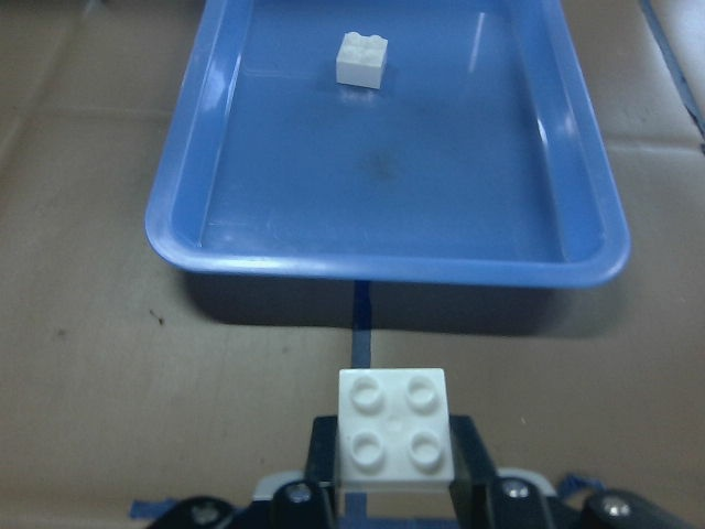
[INFO] point-to-point distance the spot at pixel 69,230–the spot at pixel 684,504 (centimetres): 36
[INFO] distant one of the spot at pixel 566,510, the spot at pixel 391,64: spot at pixel 391,64
[INFO] the spot at pixel 275,22 depth from viewpoint (centimetres): 42
[INFO] measured depth of the spot at pixel 64,382 (centimetres): 26
[INFO] depth reading for the spot at pixel 381,41 (centimetres): 37
[INFO] farther item, the spot at pixel 69,230 vs the spot at pixel 684,504: spot at pixel 69,230
